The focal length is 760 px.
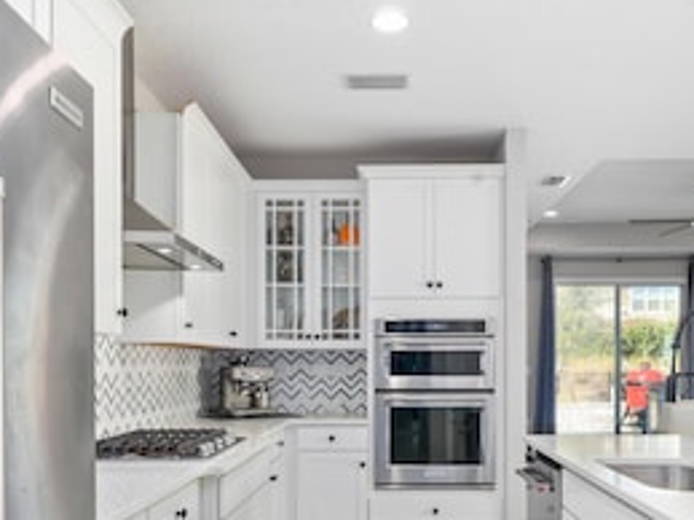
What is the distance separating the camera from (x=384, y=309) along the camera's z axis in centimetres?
463

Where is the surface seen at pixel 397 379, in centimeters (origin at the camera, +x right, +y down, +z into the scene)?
(31, 74, 451)

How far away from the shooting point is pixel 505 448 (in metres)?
4.37

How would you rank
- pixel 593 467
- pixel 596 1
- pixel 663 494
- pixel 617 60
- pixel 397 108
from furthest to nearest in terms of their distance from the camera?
pixel 397 108 > pixel 617 60 > pixel 596 1 > pixel 593 467 > pixel 663 494

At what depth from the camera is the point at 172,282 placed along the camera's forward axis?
3515mm

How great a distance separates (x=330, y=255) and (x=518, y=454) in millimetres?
1733

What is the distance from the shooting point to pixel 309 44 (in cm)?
366

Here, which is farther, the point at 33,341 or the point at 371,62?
the point at 371,62

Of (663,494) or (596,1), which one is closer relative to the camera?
(663,494)

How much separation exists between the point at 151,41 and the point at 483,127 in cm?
204

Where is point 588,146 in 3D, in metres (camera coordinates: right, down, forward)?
(1.61, -0.72, 5.12)

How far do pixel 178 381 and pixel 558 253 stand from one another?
572 centimetres

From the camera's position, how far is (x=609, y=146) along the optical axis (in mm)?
5126

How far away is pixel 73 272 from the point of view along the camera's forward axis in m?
1.23

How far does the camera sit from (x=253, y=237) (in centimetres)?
496

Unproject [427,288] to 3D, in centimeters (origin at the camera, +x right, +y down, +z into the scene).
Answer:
(50, 19, 462)

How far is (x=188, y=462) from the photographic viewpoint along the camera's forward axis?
247 cm

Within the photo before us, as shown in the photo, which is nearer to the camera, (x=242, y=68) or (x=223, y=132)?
(x=242, y=68)

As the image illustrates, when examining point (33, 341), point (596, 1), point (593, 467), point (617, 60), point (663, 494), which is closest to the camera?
point (33, 341)

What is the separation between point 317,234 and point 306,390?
41.6 inches

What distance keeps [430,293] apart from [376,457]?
41.3 inches

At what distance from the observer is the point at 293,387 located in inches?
202

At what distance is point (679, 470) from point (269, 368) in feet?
10.1
